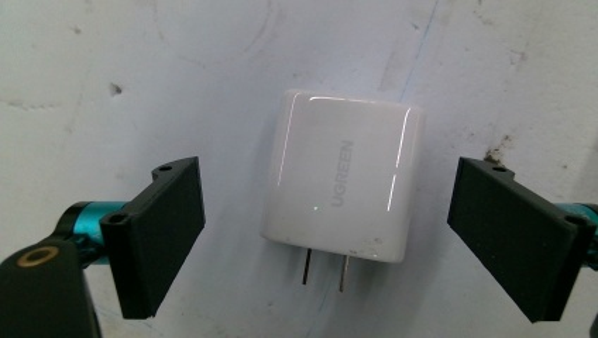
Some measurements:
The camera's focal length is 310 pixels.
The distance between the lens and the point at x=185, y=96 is 130 mm.
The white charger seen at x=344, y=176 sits 95 mm from the camera.
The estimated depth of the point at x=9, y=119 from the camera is 139 mm.
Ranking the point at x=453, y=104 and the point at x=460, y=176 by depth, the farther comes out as the point at x=453, y=104.
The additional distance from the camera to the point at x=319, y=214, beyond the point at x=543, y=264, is 31 mm.
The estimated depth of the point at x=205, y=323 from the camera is 126 mm.
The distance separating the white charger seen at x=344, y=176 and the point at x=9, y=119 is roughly 155 mm.
